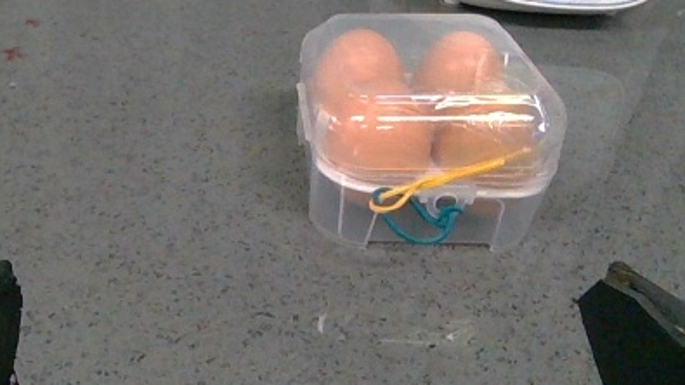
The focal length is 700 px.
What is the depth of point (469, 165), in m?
0.265
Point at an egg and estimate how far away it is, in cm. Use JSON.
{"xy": [377, 132], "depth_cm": 26.1}
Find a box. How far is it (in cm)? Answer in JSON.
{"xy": [432, 123], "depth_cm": 26.3}
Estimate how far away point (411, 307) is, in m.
0.256
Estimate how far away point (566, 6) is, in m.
0.473
